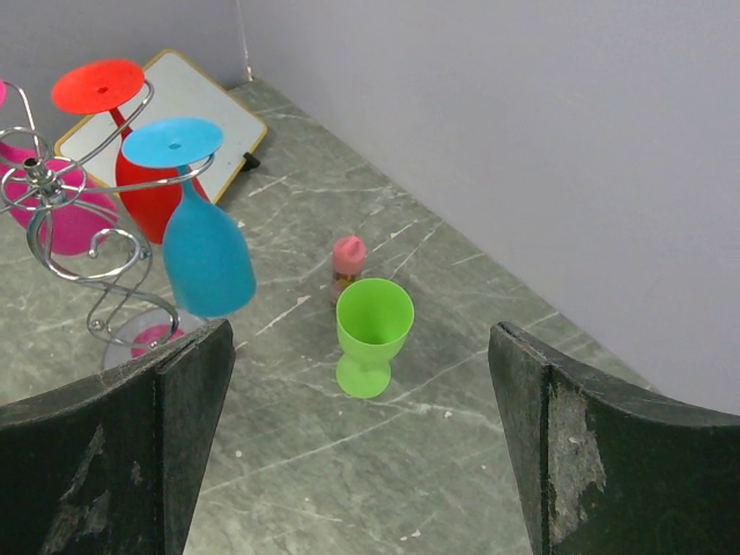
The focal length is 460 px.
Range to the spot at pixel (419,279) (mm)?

716

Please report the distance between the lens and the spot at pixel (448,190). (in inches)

29.4

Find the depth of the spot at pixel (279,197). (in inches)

31.0

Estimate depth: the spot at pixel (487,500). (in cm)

54.1

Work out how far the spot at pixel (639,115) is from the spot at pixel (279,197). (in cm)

54.7

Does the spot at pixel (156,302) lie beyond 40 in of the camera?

no

